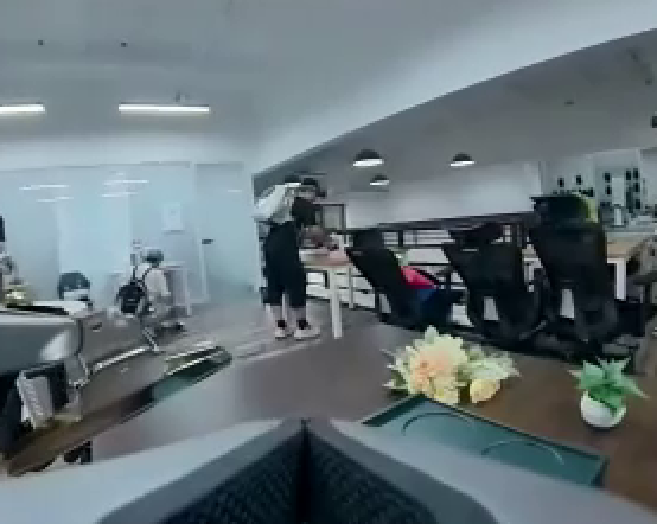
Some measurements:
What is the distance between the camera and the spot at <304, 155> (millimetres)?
about 4922 millimetres
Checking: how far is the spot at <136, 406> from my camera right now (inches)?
about 7.9 inches
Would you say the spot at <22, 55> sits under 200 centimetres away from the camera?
no
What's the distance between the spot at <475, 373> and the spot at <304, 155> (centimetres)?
about 469.7 centimetres
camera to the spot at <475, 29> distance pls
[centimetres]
about 251.6 centimetres
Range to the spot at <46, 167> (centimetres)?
about 416.4 centimetres
